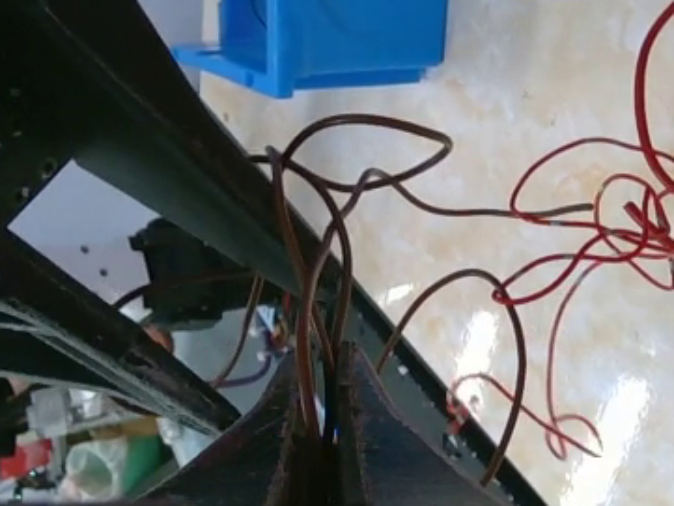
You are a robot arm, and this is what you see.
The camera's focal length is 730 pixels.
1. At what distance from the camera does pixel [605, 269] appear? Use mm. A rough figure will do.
Seen from the camera, pixel [605, 269] lies at a depth of 340 mm.
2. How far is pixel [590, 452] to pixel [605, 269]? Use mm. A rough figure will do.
A string stretched from pixel [590, 452] to pixel [605, 269] would measure 97 mm.
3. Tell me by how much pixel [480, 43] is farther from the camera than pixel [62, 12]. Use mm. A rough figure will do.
Along the optical axis, pixel [480, 43] is offset behind pixel [62, 12] by 276 mm.
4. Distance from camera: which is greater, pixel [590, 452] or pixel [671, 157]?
Of pixel [590, 452] and pixel [671, 157], the one sitting further away is pixel [590, 452].
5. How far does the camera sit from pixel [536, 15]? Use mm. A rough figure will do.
Pixel [536, 15] lies at roughly 356 mm from the camera.
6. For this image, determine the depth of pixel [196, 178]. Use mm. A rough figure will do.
In this image, the depth of pixel [196, 178] is roughly 138 mm.
